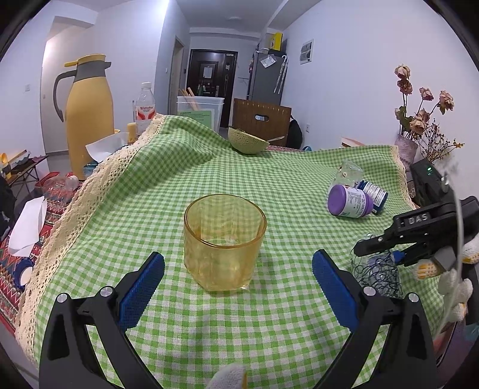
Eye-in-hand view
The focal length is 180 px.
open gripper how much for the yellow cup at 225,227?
It's about 67 mm across.
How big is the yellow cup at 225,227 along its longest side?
I'd put the yellow cup at 225,227 at 99 mm.
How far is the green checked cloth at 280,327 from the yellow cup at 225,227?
126 mm
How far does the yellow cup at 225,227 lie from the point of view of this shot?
202 mm.
